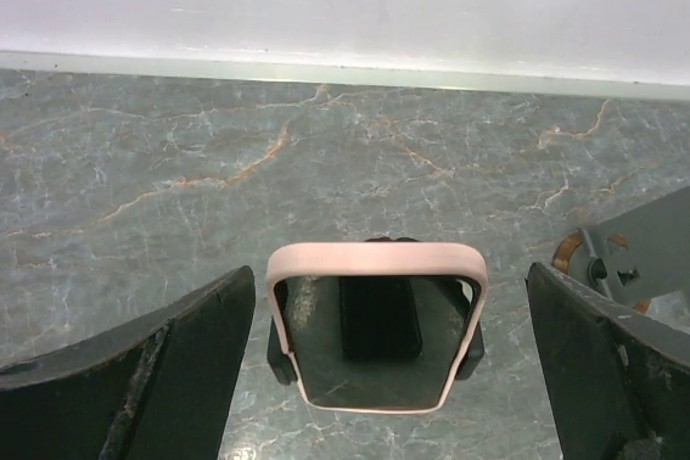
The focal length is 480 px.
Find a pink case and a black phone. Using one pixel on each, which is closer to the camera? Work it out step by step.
Pink case: pixel (307, 259), depth ≈ 15.0 cm
Black phone: pixel (380, 321), depth ≈ 17.8 cm
Comparison: 15.0 < 17.8
Closer to the camera: pink case
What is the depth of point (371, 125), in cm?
47.3
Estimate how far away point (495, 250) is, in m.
0.437
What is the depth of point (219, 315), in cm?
12.1
